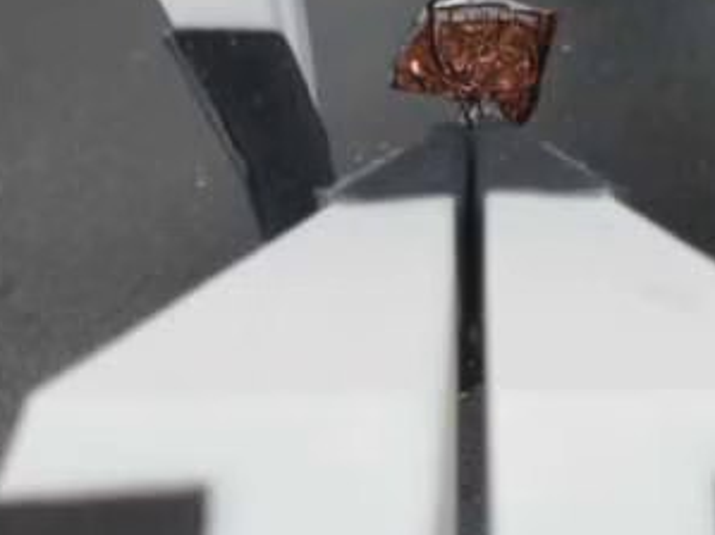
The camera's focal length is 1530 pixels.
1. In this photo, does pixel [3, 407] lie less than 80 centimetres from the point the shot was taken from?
Yes.
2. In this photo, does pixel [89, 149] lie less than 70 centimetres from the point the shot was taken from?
Yes.
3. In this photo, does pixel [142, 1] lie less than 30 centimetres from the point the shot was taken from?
No.
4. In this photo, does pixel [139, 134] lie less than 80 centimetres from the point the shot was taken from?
Yes.
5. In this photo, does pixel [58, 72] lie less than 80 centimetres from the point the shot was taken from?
Yes.
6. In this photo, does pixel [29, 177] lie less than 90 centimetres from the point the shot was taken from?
Yes.
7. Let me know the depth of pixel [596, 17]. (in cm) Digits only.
43.2
